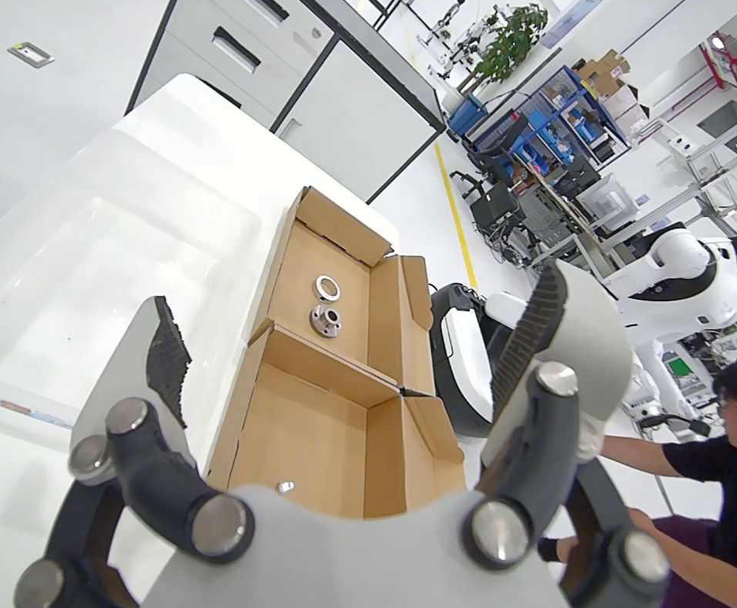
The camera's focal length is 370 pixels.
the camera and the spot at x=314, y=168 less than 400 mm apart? no
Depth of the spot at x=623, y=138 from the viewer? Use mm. Roughly 4154 mm from the viewpoint.
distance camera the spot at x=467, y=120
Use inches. Its depth is about 202.6 in.
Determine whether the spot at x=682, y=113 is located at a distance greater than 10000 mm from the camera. no
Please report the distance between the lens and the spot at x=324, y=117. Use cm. Roughly 101.8 cm from the viewpoint.
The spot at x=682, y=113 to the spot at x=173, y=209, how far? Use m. Estimated: 8.230 m.
